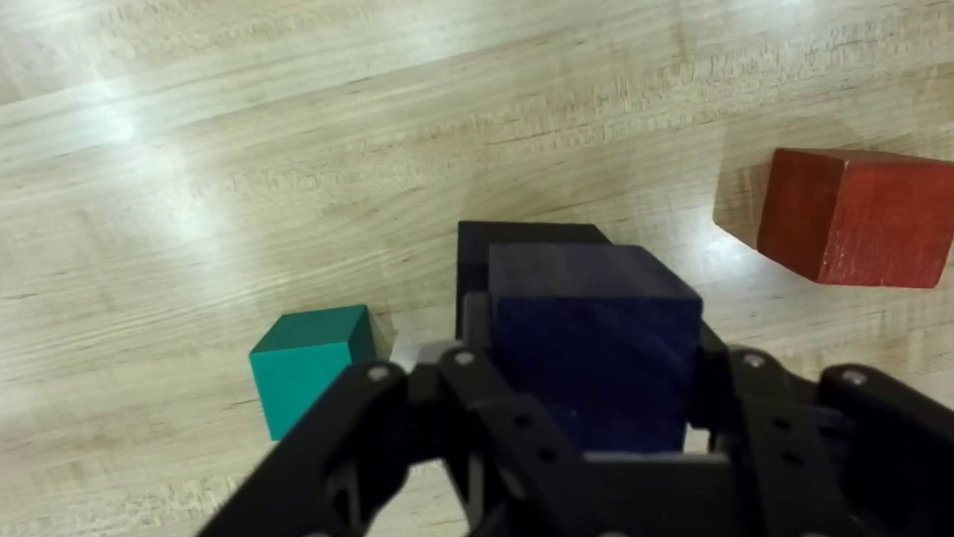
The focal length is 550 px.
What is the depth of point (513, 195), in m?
0.26
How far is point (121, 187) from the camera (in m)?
0.26
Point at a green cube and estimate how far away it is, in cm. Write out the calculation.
Location: (302, 374)
Edges: (258, 396), (365, 306)
Apparent span = √((365 − 258)² + (396 − 306)²) = 140 px
Real span ≈ 6.3 cm
Distance = focal length × real span / apparent span = 550 × 6.3 / 140 = 24.8 cm
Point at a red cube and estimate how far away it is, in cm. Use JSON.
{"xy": [883, 221], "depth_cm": 21.2}
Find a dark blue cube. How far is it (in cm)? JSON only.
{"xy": [595, 374], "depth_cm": 13.6}
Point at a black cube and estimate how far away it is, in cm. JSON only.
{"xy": [522, 233], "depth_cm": 24.9}
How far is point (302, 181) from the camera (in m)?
0.26
